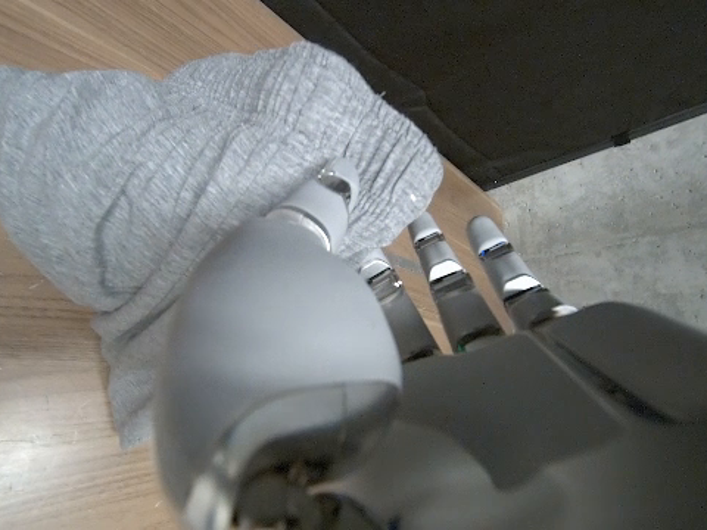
Question: Give me the depth of the surface at column 46, row 485.
Answer: Approximately 7.8 inches.

Question: I want the one farther from the camera, the surface at column 617, row 214 or the surface at column 576, row 31.
Answer: The surface at column 617, row 214.

Question: Along the camera's optical axis, how much farther is the surface at column 678, row 203 than the surface at column 500, row 119?
Answer: Approximately 4.5 inches.

Question: I'd like the distance from the camera to the surface at column 572, row 215.
Answer: Approximately 35.1 inches.

Question: Where along the depth axis is the surface at column 358, row 47, counting from the camera?
Answer: Approximately 18.9 inches.

